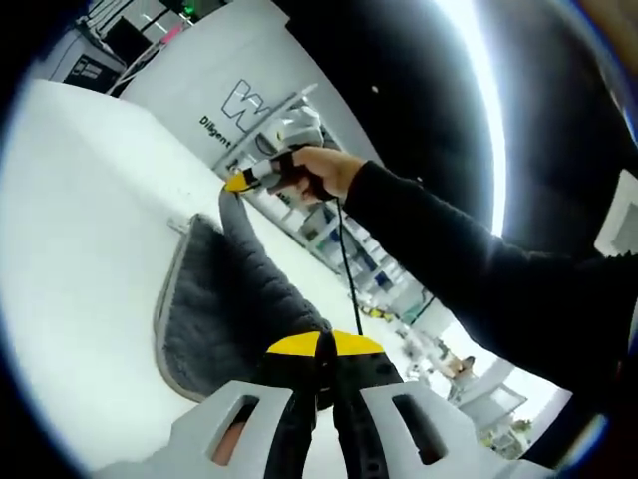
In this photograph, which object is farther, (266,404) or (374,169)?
(374,169)

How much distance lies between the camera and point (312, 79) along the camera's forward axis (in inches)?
87.88

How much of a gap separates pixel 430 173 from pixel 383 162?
849 mm

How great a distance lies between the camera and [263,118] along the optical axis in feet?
7.30

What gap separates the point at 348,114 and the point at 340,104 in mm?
196

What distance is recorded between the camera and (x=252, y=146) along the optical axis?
7.619 feet

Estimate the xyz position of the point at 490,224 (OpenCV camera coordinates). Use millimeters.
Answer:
(2617, -236, 2514)

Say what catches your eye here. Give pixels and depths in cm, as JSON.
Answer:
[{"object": "grey towel", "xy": [214, 309], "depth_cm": 18.2}]

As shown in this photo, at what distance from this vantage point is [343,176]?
297 millimetres

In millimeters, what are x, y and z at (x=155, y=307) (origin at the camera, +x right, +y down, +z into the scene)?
(-139, 57, 128)

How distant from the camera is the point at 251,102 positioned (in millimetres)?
2065

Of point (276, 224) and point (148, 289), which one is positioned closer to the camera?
point (148, 289)

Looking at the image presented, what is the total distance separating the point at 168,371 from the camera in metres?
0.09

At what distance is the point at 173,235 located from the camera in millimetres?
237

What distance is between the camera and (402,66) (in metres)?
1.65

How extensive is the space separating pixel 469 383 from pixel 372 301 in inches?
139.25

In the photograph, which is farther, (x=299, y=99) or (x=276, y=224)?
(x=276, y=224)

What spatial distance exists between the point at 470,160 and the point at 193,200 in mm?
2877
